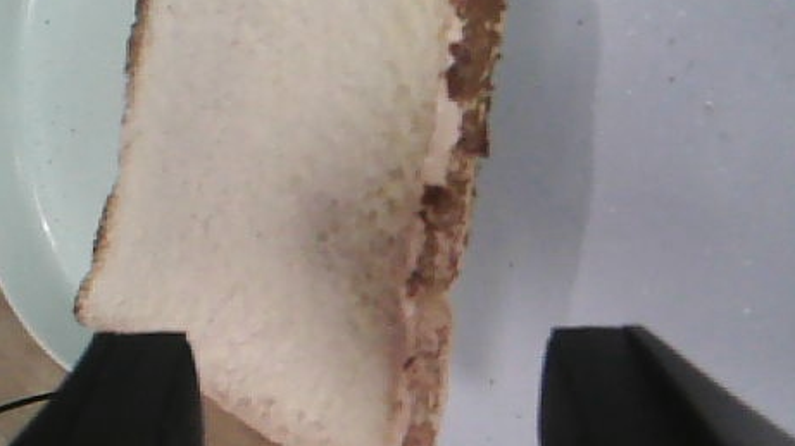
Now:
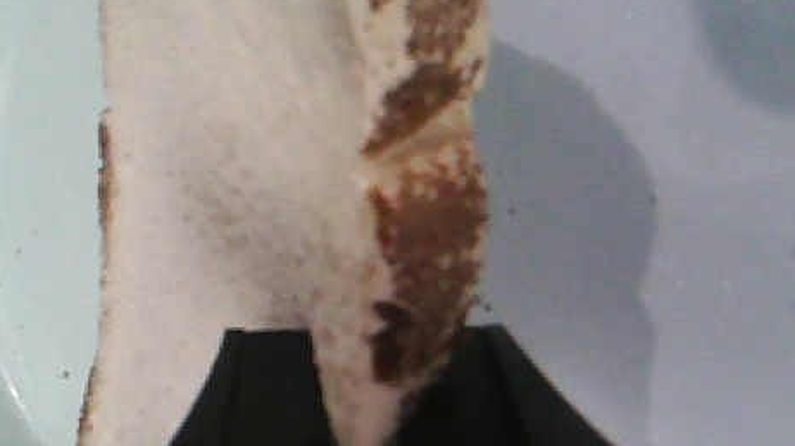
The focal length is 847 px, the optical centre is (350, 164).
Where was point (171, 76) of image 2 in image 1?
out of view
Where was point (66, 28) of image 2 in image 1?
out of view
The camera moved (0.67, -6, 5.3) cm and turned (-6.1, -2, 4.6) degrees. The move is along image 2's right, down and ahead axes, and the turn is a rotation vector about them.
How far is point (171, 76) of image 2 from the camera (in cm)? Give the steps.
Match in image 1: out of view, so can't triangulate
Depth by eye ~ 14.6 cm
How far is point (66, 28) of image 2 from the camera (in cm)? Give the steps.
Match in image 1: out of view, so can't triangulate
Depth by eye ~ 21.4 cm
